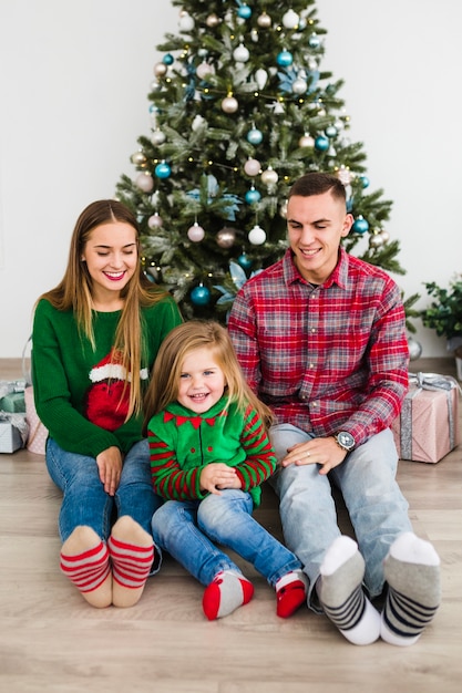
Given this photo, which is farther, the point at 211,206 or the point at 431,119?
the point at 431,119

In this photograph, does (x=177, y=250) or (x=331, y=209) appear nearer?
(x=331, y=209)

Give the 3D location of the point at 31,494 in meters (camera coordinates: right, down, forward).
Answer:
(-0.59, 0.44, 2.28)

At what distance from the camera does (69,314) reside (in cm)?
216

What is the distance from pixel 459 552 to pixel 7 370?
2.71 metres

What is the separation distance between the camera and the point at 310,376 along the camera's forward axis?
213cm

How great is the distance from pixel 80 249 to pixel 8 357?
7.10 ft

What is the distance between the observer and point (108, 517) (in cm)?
188

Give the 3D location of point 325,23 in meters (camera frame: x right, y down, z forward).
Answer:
(0.45, -1.56, 3.70)

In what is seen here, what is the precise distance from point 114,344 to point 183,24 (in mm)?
1435

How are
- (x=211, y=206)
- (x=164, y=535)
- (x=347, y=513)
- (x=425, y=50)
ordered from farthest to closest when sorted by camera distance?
(x=425, y=50)
(x=211, y=206)
(x=347, y=513)
(x=164, y=535)

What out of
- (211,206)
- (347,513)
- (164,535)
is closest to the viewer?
(164,535)

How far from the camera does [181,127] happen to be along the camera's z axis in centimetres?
291

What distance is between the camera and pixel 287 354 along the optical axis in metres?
2.16

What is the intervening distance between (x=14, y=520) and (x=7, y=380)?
1658 millimetres

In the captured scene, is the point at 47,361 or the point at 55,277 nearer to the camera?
the point at 47,361

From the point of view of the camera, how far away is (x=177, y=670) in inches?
55.1

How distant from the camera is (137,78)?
151 inches

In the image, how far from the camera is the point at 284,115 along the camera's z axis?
2854mm

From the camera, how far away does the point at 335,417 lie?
2131 mm

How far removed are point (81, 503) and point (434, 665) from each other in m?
0.87

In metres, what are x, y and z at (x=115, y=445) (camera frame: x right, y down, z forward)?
(-0.31, 0.26, 2.04)

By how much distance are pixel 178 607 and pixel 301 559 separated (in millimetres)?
282
